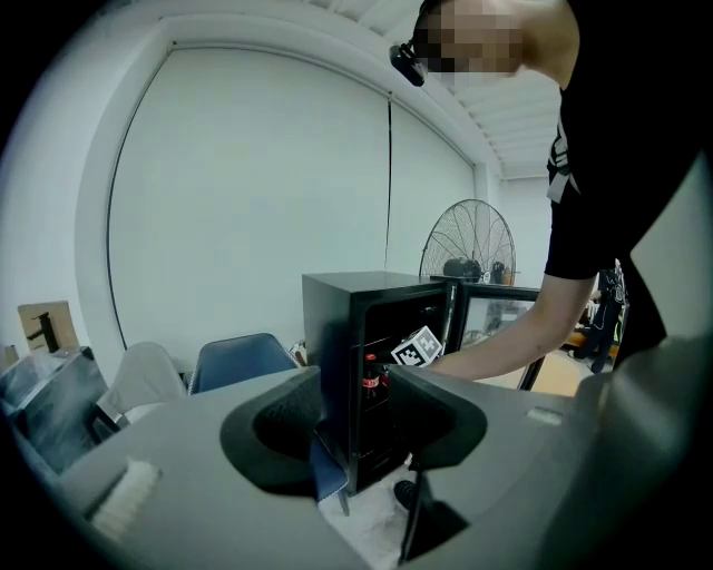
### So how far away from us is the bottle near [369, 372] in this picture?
approximately 42.4 centimeters

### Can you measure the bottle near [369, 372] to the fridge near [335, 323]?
approximately 18.9 centimeters

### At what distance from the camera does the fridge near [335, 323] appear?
approximately 35.2 centimeters

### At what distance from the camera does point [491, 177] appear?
approximately 192.1 centimeters

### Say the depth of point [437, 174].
approximately 144.2 centimeters

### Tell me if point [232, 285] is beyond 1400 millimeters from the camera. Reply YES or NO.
NO

